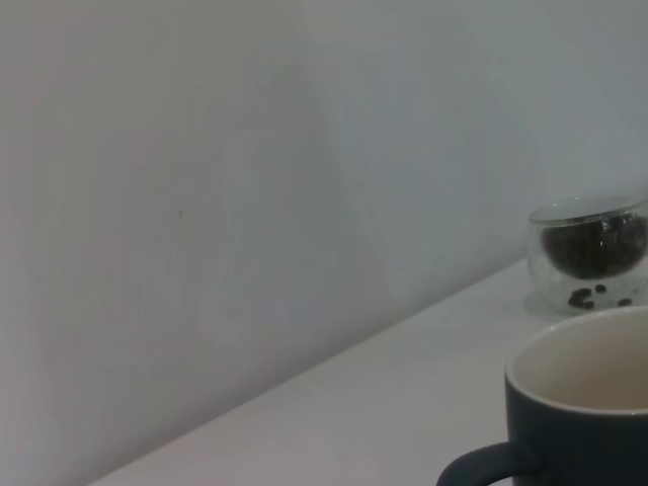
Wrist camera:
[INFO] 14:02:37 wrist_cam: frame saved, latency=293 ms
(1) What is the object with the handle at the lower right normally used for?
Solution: It is a mug, normally used for drinking hot drinks such as coffee or tea.
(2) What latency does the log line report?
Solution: The log line reports a latency of 293 ms.
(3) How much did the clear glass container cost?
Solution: Can't tell from the photo.
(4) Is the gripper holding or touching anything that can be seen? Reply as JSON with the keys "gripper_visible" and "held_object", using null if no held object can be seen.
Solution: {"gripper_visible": false, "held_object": null}
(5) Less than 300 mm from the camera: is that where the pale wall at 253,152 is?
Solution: No
